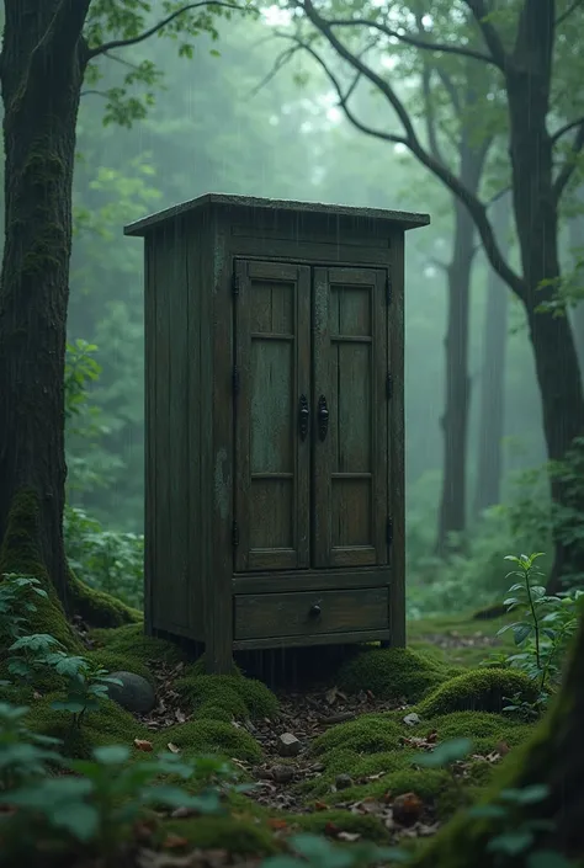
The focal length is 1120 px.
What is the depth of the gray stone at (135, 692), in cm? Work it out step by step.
Opposite edges: (108, 693), (156, 693)
True size ≈ 26.3 cm
Size in the image = 156 - 108 = 48 px
Distance = focal length · true size / size in the image = 1120 · 26.3 / 48 = 613.7 cm
